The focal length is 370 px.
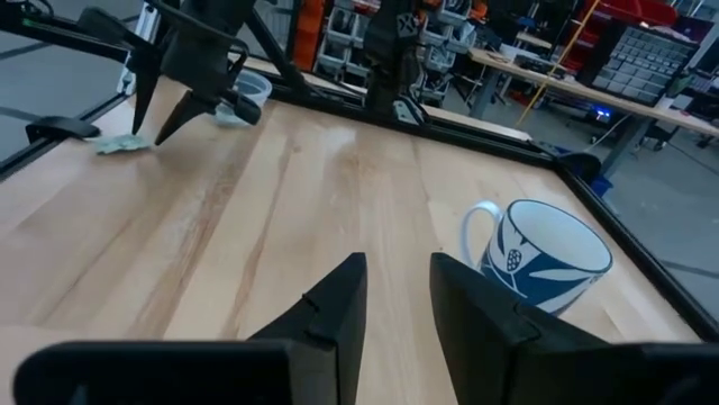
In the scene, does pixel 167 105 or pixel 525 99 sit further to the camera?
pixel 525 99

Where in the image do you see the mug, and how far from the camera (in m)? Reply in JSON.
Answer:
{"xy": [545, 264], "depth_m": 0.256}

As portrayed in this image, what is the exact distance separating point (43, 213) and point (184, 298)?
5.71 inches

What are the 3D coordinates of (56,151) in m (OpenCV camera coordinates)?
(-0.302, -0.052, 0.355)

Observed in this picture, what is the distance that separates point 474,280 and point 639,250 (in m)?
0.538

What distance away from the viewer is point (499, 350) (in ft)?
0.206

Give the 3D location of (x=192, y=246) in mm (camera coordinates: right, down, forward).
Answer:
(-144, 37, 306)

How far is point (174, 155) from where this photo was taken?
400 mm

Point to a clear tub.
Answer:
(260,84)

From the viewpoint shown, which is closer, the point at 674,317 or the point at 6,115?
the point at 674,317

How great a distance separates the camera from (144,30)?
502 millimetres

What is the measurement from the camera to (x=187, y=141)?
0.429 m

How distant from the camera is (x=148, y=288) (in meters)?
0.263

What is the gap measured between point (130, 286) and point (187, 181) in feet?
0.455

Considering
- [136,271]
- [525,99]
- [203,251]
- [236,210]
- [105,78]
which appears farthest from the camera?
[525,99]

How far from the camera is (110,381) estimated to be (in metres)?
0.035

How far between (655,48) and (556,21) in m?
1.831

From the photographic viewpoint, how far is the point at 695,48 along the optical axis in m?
2.061

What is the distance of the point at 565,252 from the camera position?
0.298 metres
